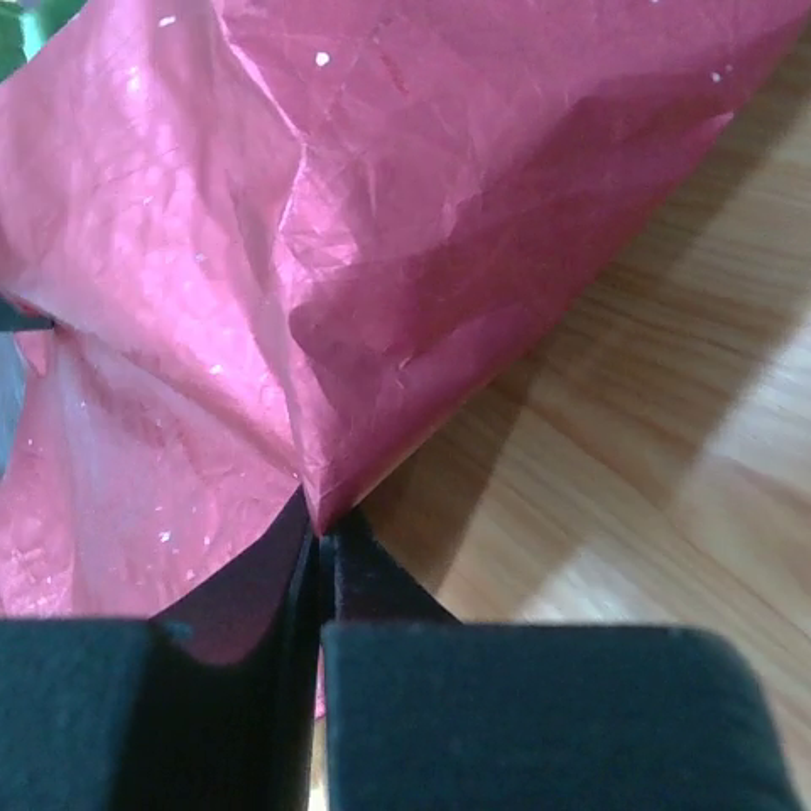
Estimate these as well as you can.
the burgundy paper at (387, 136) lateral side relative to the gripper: right
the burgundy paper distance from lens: 4.7 in
